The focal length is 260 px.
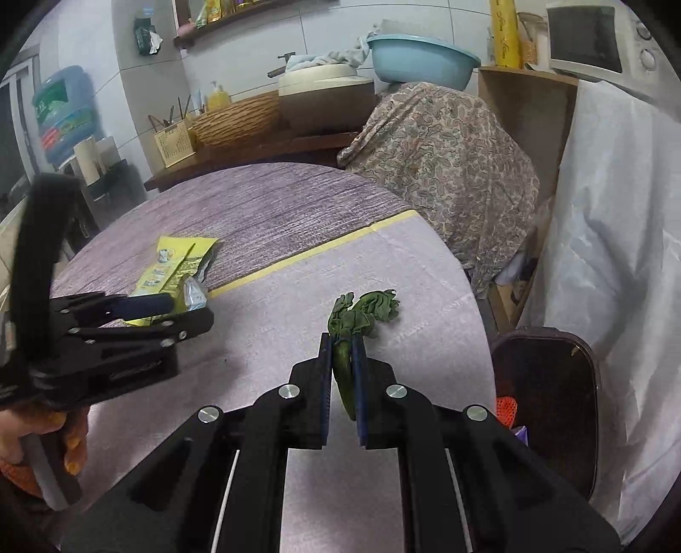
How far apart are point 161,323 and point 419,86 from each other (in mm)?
682

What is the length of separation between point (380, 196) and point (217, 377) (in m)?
0.255

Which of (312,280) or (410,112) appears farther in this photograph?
(410,112)

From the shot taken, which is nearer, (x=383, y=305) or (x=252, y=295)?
(x=383, y=305)

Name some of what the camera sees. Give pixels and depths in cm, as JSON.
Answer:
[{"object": "dark bin", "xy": [549, 383], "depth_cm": 32.4}, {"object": "wilted green vegetable scrap", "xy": [360, 315], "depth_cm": 14.1}]

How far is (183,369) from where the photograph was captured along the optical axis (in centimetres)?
16.4

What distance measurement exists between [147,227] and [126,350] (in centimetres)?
38.4

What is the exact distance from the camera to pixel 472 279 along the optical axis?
823mm

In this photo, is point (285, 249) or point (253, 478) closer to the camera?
point (253, 478)

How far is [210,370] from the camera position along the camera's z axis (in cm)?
16.3

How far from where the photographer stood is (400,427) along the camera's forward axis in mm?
67

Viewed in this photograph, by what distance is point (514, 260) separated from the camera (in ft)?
2.585

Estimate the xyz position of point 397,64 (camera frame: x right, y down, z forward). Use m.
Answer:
(0.150, -0.567, 0.528)

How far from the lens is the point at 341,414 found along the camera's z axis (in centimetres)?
13.5

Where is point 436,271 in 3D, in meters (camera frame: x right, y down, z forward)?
(0.077, -0.002, 0.204)

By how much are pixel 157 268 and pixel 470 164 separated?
705mm

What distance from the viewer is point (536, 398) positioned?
14.15 inches

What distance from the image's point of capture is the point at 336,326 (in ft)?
0.437
